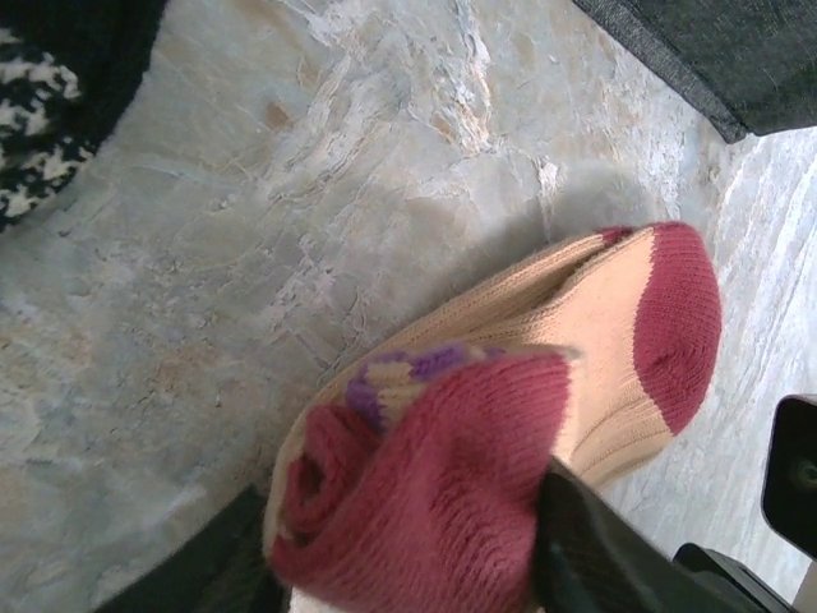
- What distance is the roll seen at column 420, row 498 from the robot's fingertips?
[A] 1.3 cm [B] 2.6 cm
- B
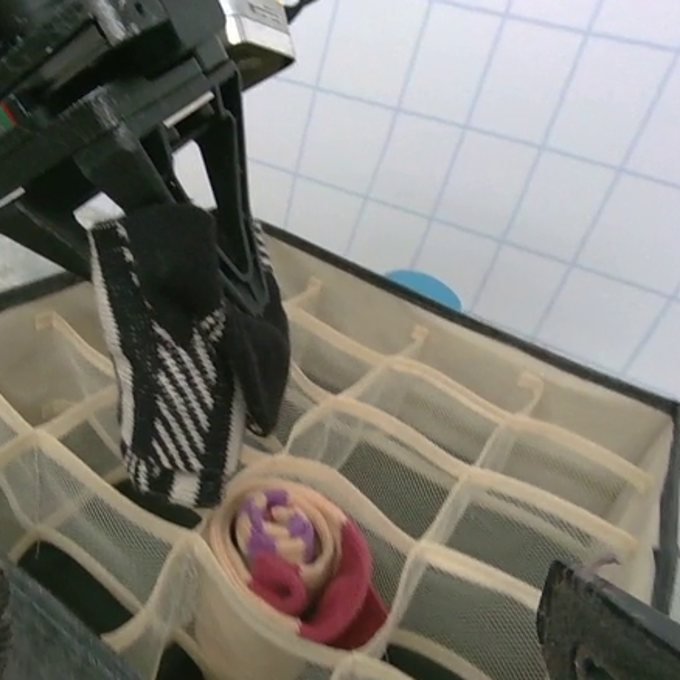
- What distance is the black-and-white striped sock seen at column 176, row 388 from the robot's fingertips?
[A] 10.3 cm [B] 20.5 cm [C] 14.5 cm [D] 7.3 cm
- A
